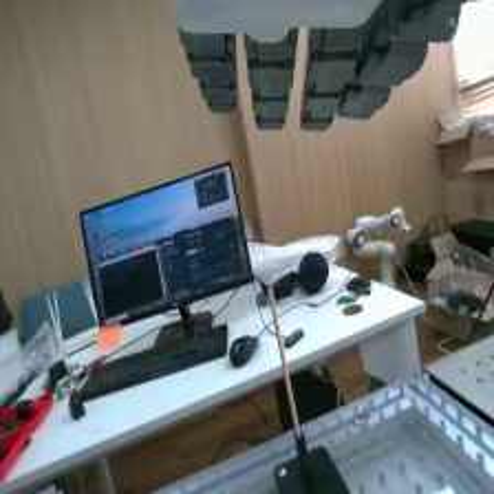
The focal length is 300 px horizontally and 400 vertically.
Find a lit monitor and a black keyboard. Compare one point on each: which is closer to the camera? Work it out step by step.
Lit monitor: pixel (168, 243), depth: about 105.4 cm
Black keyboard: pixel (153, 362), depth: about 89.8 cm
Depths: 89.8 < 105.4
Answer: black keyboard
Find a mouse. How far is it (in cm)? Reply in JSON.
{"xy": [243, 351], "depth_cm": 77.9}
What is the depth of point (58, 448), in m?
0.677
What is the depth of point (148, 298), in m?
1.047
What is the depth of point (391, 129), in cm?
294.8
